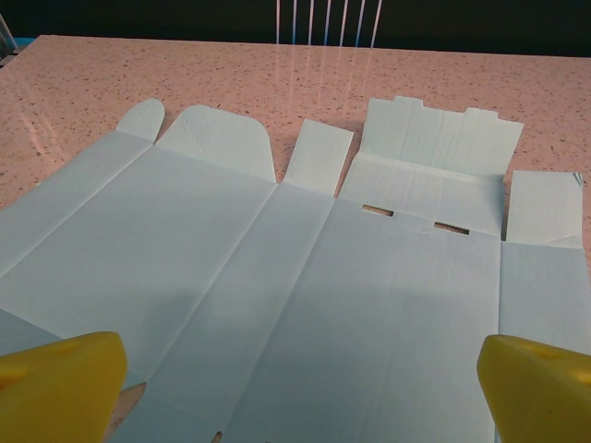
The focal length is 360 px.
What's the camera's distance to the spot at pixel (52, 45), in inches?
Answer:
14.8 inches
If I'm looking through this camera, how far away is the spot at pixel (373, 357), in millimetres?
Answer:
168 millimetres
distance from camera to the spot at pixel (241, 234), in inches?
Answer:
8.4 inches
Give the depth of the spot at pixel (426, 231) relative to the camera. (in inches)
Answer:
8.8 inches
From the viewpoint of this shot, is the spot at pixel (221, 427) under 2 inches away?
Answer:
no
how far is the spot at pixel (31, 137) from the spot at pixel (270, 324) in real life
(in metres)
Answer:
0.237 metres
